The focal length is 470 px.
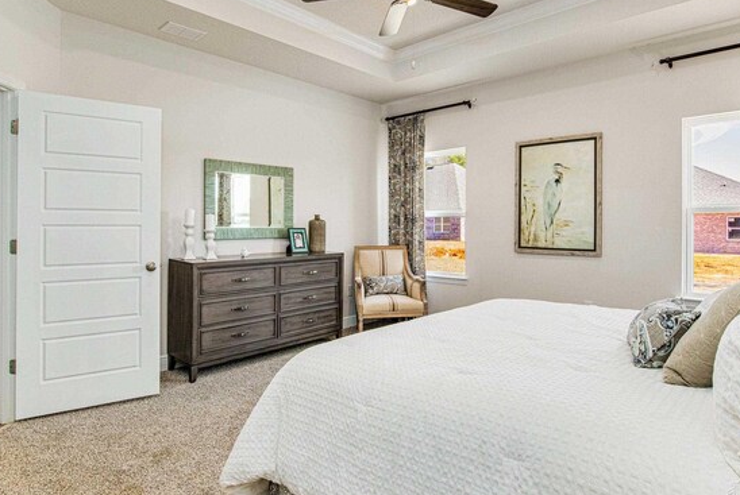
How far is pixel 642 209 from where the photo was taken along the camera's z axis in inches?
156

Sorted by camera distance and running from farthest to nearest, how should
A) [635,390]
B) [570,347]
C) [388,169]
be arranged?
[388,169]
[570,347]
[635,390]

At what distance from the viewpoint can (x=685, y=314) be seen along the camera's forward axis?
1.79 metres

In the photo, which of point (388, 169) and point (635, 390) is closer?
point (635, 390)

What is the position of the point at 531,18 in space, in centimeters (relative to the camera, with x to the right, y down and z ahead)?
(133, -190, 384)

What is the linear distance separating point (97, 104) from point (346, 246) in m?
3.01

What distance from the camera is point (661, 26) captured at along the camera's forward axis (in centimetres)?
348

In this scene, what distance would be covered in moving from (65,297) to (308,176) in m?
2.67

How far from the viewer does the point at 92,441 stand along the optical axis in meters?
2.60

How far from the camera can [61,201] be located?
2.99 meters

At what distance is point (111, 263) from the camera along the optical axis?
3.18 meters

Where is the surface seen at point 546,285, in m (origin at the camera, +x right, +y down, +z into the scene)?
(1.69, 0.36, 4.53)

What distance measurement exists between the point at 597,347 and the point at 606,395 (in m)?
0.66

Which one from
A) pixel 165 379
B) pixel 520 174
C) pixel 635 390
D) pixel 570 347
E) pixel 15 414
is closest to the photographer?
pixel 635 390

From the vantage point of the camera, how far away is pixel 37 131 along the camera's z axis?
2.89 meters

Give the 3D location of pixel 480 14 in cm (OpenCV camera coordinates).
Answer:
(70, -149, 295)

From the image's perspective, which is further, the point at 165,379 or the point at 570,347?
the point at 165,379

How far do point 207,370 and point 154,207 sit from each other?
1.43 m

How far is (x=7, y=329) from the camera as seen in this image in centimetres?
289

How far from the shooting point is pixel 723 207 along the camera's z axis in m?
3.66

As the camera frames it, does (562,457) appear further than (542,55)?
No

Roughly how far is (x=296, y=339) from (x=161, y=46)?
2.79m

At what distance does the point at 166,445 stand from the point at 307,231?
272 centimetres
